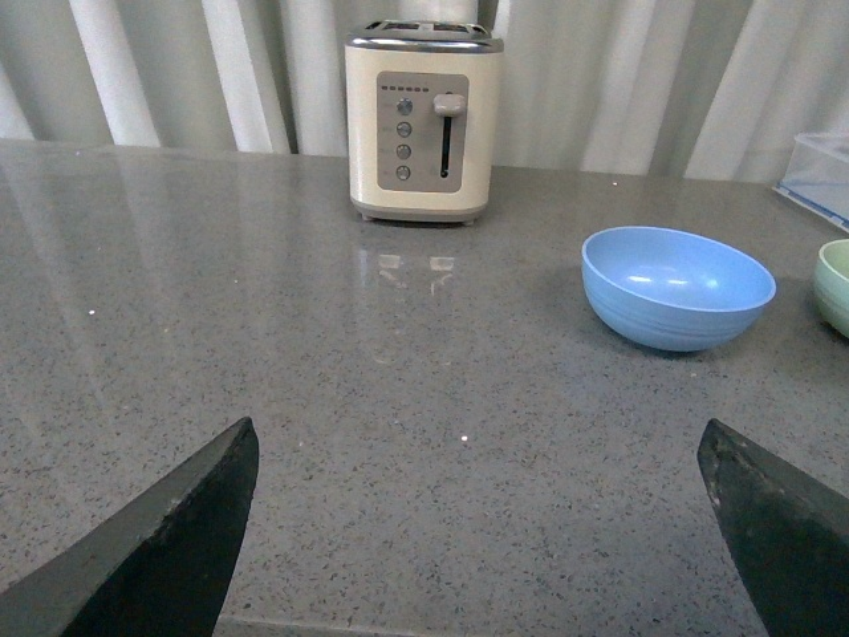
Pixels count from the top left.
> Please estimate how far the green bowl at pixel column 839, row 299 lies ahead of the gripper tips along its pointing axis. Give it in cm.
27.9 centimetres
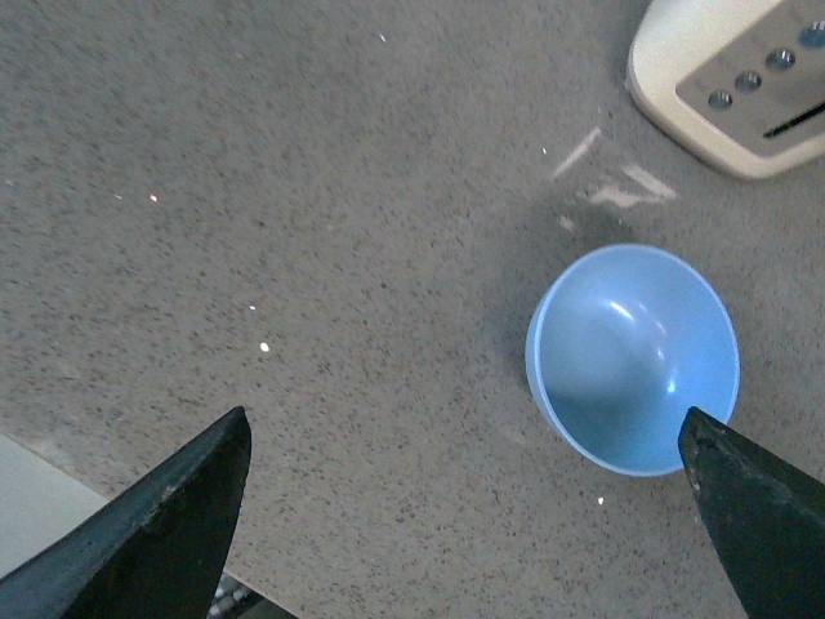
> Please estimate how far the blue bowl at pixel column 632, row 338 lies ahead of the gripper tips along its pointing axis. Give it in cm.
20.5 centimetres
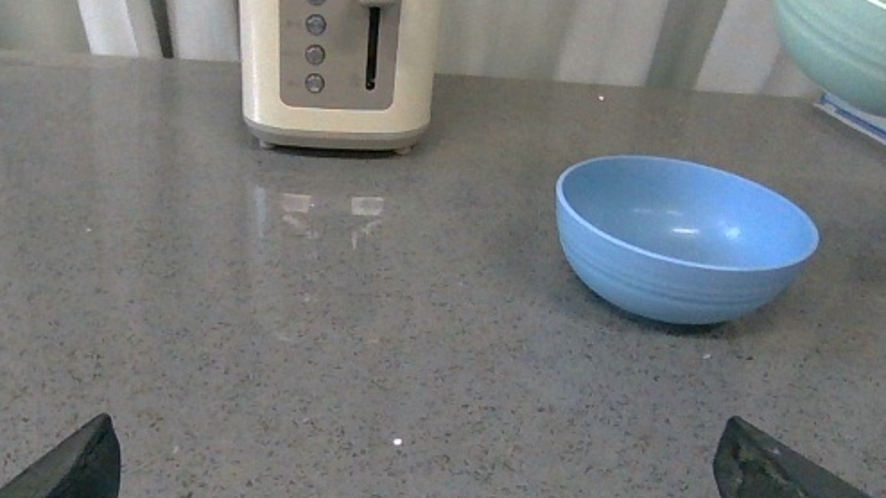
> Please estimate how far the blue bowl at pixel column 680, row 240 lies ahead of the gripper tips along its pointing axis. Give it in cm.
32.9 centimetres
